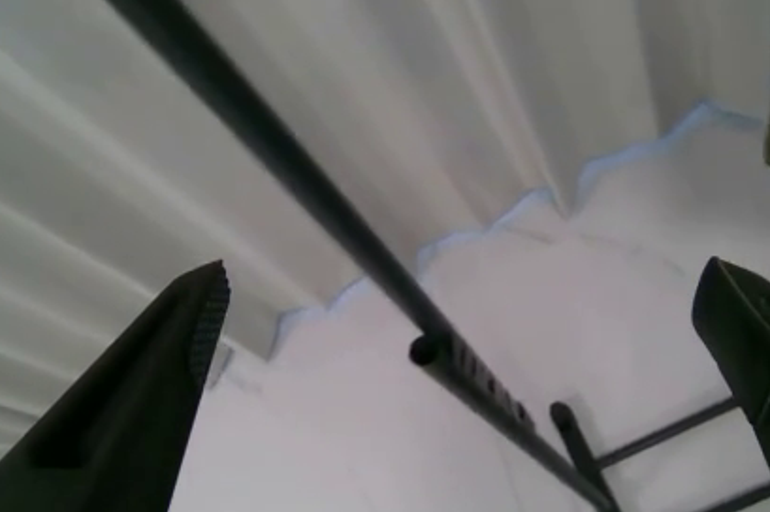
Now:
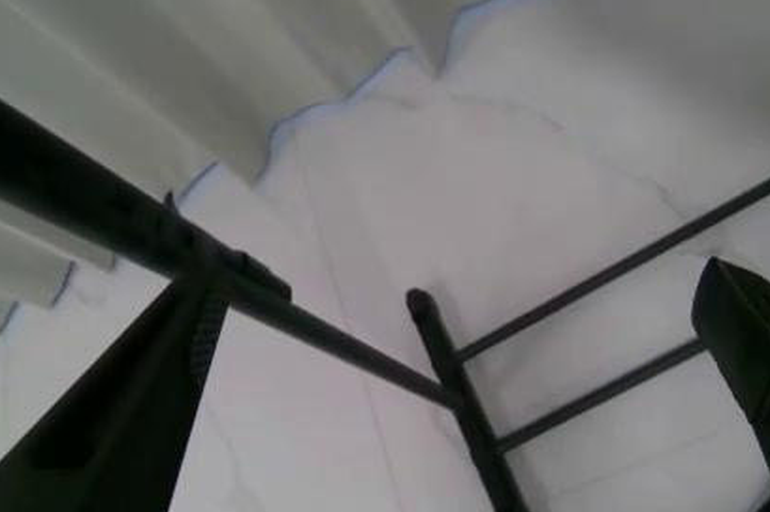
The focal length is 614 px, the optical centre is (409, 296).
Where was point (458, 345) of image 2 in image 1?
[596, 454]
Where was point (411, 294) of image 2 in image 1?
[554, 407]
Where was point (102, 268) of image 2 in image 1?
[260, 356]
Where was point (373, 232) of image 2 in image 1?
[514, 347]
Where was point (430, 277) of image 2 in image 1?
[568, 391]
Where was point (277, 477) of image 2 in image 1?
out of view
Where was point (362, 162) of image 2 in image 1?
[501, 285]
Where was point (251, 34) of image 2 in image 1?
[420, 180]
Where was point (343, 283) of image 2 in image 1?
hidden
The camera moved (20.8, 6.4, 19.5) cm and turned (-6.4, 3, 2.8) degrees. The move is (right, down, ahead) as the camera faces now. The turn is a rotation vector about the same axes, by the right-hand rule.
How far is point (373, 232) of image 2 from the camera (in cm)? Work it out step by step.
Same point in image 1: (514, 347)
Lens distortion: small
Corrected for the turn = (514, 347) rotated by (6.4, -3, -2.8) degrees = (482, 274)
Shift in x = 482 - 373 = 109 px
Pixels from centre = 482 - 409 = 73 px
Depth = (focal length * move right - pixels from centre * move ahead) / shift = (614 * 20.8 - 73 * 19.5) / 109 = (12771.2 - 1423.5) / 109 = 11347.7 / 109 = 104.1 cm
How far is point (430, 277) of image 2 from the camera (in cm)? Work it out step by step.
Same point in image 1: (568, 391)
Lens distortion: small
Corrected for the turn = (568, 391) rotated by (6.4, -3, -2.8) degrees = (535, 314)
Shift in x = 535 - 430 = 105 px
Pixels from centre = 535 - 409 = 126 px
Depth = (focal length * move right - pixels from centre * move ahead) / shift = (614 * 20.8 - 126 * 19.5) / 105 = (12771.2 - 2457) / 105 = 10314.2 / 105 = 98.2 cm
